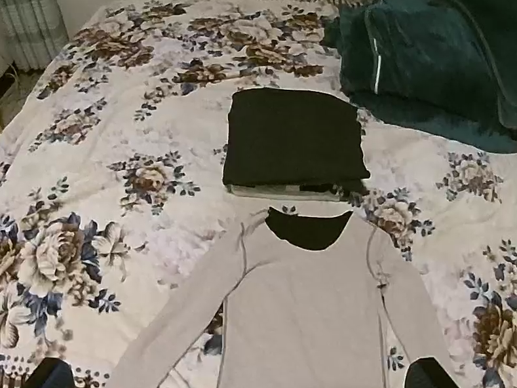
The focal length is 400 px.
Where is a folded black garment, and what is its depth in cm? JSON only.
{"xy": [294, 139], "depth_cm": 81.5}
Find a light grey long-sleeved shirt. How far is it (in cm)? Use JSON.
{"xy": [301, 323], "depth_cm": 70.8}
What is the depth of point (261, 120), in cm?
84.2
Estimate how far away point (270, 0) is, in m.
1.37
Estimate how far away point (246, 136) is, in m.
0.83
